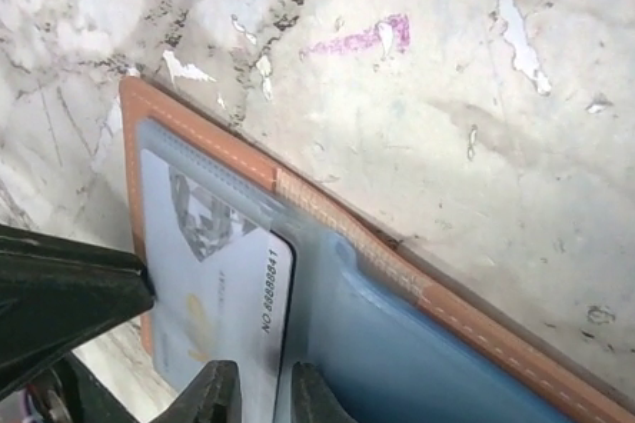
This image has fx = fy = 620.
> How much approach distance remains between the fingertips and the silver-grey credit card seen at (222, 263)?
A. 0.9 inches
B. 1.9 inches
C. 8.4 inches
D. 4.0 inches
A
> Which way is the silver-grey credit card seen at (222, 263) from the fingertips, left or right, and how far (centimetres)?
1.1 centimetres left.
